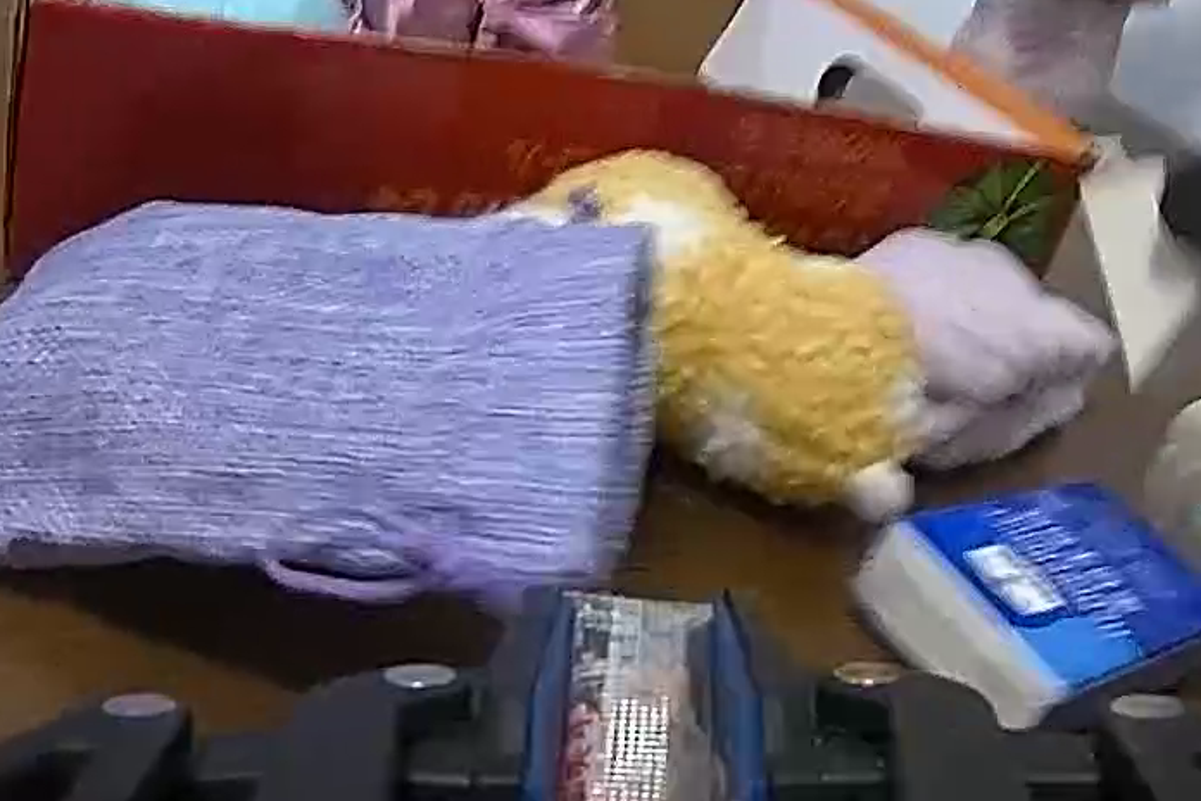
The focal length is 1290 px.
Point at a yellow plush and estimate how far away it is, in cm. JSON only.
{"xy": [782, 354], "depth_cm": 26.5}
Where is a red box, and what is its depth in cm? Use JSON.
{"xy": [130, 104], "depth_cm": 25.9}
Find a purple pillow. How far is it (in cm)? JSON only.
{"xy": [370, 408], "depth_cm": 19.2}
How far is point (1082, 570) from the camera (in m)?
0.249
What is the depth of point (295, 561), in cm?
17.8
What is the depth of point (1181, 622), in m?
0.247
